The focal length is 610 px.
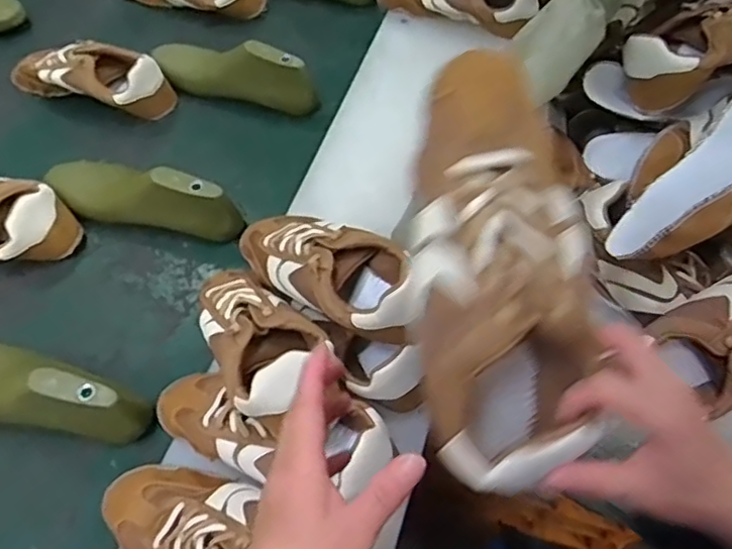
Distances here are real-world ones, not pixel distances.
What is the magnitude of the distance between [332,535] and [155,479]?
0.333 m

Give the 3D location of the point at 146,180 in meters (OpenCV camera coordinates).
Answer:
(-0.257, -0.111, 0.741)

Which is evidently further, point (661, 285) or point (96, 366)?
point (96, 366)

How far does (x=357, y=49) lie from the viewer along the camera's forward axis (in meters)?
0.953

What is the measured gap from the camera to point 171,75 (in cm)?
91.2

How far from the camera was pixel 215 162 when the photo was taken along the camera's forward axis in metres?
0.878

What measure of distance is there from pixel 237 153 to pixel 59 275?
0.277 meters

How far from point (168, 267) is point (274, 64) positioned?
0.312 meters

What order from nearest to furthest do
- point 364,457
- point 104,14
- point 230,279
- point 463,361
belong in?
point 463,361 → point 364,457 → point 230,279 → point 104,14

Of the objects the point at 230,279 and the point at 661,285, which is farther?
the point at 230,279

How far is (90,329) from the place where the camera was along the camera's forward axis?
0.758 meters

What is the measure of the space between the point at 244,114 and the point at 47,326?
0.385 m

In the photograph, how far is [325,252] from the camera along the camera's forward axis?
0.593 metres

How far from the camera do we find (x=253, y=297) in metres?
0.621

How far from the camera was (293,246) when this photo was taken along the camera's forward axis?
2.049ft

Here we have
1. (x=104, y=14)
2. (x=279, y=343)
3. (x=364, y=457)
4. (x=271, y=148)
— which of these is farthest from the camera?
(x=104, y=14)

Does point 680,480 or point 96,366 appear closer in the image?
point 680,480

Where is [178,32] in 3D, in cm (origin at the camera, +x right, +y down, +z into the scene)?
(-31.5, -40.8, 105.8)

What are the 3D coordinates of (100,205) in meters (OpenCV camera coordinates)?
(-0.326, -0.085, 0.782)

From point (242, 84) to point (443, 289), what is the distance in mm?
666

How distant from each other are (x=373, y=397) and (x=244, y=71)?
0.516 metres

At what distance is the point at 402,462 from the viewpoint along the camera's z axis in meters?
0.303

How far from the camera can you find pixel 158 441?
0.663m
